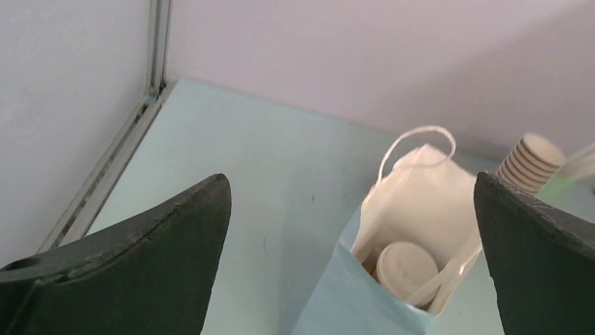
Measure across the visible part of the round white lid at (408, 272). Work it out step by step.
True span ~ 6.7 cm
Edges: (387, 246), (420, 287)
Apparent span = sqrt((420 - 387)**2 + (287 - 246)**2) = 53 px
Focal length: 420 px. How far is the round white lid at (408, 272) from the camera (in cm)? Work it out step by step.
Distance = focal length * true span / apparent span = 420 * 6.7 / 53 = 53.1 cm
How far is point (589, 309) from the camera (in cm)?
7.6
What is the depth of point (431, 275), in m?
0.56
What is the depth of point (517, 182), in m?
0.79
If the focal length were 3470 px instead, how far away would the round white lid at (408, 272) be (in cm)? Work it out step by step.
Distance = focal length * true span / apparent span = 3470 * 6.7 / 53 = 438.7 cm
